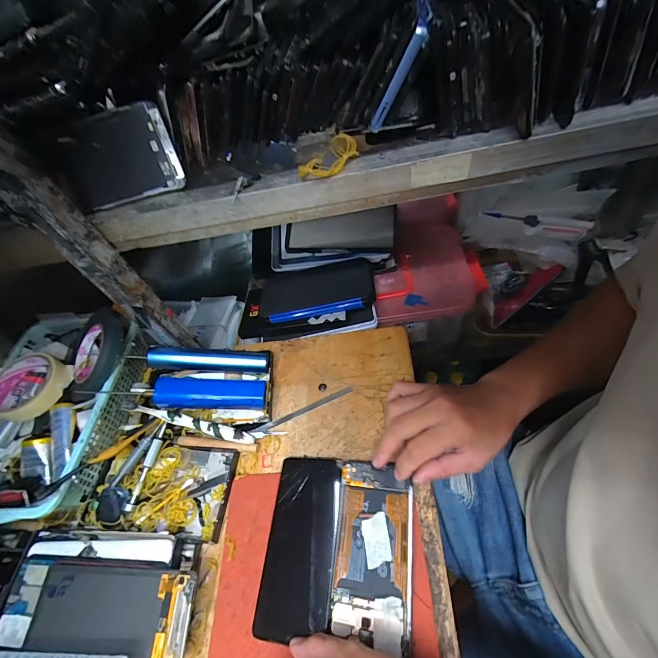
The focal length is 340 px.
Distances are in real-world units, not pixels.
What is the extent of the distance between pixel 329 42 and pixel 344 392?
0.34m

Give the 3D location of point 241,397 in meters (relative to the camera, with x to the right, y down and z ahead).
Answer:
(-0.106, 0.084, 0.402)

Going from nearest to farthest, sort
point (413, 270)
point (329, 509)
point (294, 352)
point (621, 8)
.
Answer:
point (621, 8)
point (294, 352)
point (413, 270)
point (329, 509)

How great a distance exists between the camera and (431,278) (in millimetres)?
535

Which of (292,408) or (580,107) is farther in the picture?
(292,408)

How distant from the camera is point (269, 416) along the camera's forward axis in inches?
16.08

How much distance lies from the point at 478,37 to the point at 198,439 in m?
0.45

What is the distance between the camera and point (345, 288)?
534 mm

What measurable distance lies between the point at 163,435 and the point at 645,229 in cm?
77.8

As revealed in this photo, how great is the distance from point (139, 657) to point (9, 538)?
0.23m

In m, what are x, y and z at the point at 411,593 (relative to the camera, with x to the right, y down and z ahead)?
(0.071, 0.229, 0.281)

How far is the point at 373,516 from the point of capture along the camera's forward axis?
1.044 feet

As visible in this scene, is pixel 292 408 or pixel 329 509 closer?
pixel 292 408

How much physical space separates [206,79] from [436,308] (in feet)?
1.24

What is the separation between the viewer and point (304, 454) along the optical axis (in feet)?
1.26

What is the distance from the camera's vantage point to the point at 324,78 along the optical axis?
29.8 cm

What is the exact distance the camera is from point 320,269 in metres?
0.53

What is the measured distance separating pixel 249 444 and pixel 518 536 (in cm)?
34.3

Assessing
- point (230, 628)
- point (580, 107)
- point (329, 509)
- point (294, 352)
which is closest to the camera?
point (580, 107)

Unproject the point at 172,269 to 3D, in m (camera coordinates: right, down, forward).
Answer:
(-0.331, -0.123, 0.718)

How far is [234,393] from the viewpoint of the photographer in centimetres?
40.3

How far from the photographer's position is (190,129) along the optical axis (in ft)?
1.06

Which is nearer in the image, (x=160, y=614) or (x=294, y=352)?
(x=160, y=614)
